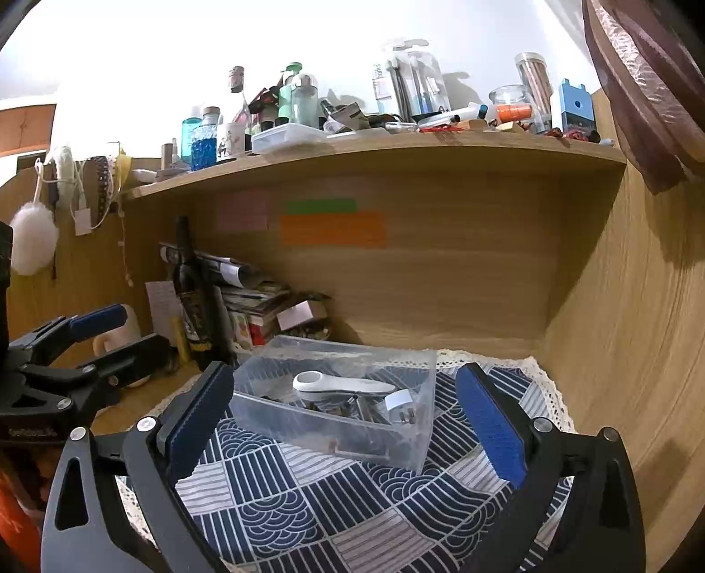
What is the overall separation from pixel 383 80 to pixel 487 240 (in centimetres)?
32.0

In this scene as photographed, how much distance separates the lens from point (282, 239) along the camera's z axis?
550 mm

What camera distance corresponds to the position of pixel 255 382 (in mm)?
408

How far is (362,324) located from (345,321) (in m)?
0.036

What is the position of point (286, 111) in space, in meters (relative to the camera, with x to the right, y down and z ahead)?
(-0.106, -0.288, 0.385)

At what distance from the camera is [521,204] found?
0.392 m

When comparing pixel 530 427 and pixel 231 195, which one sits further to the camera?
pixel 231 195

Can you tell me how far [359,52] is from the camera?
0.401m

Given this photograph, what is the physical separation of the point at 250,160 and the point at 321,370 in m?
0.353

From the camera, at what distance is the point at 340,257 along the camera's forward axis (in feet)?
1.717

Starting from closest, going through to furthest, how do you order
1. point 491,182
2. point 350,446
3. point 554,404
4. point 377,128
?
point 377,128
point 350,446
point 554,404
point 491,182

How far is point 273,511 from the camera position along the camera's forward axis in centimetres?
20.7

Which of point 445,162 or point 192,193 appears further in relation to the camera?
point 192,193

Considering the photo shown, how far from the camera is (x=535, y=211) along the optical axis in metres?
0.386

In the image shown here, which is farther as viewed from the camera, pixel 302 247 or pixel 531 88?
pixel 302 247

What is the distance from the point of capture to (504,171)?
14.43 inches

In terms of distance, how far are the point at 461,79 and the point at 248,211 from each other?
504 millimetres

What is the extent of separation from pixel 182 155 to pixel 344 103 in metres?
0.332

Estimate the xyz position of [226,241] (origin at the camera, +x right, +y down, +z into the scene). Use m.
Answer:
(-0.289, -0.104, 0.594)

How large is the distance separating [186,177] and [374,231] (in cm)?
32.5

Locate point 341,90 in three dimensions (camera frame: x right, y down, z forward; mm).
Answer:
(-17, -373, 437)

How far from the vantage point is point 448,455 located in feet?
0.907

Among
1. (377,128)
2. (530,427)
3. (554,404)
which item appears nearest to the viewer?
(530,427)
